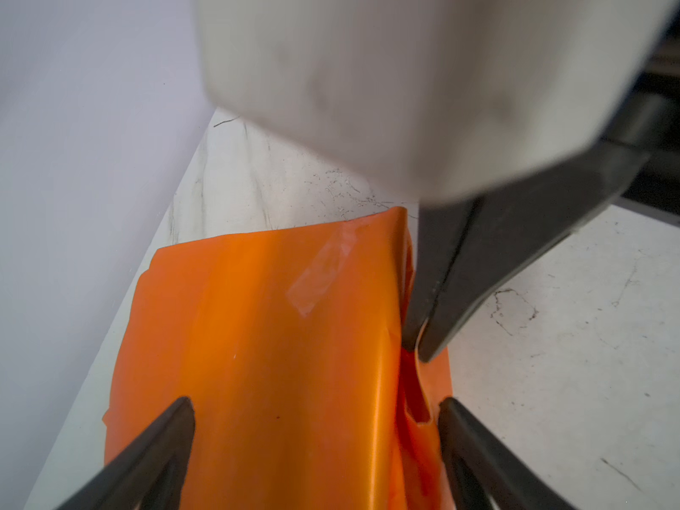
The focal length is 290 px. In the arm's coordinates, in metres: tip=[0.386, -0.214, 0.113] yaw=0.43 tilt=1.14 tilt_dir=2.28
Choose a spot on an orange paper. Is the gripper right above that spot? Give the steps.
Orange paper: at (264, 328)
Where the gripper would land: (341, 419)
Gap right in the image ≈ -0.042 m
Gap up in the image ≈ 0.040 m
Image right, in the arm's axes = (cos(yaw), sin(yaw)) = (cos(0.43), sin(0.43)) = (0.909, 0.417)
Image up, in the arm's axes = (-sin(yaw), cos(yaw)) = (-0.417, 0.909)
Move = gap right * image right + gap up * image up = -0.042 * (0.909, 0.417) + 0.040 * (-0.417, 0.909) = (-0.055, 0.019) m
New position = tip + move = (0.386, -0.214) + (-0.055, 0.019) = (0.331, -0.195) m
Length of the move = sqrt((-0.055)^2 + 0.019^2) = 0.058 m
Lined up (within 0.02 m)? 0.058 >= 0.02, so no
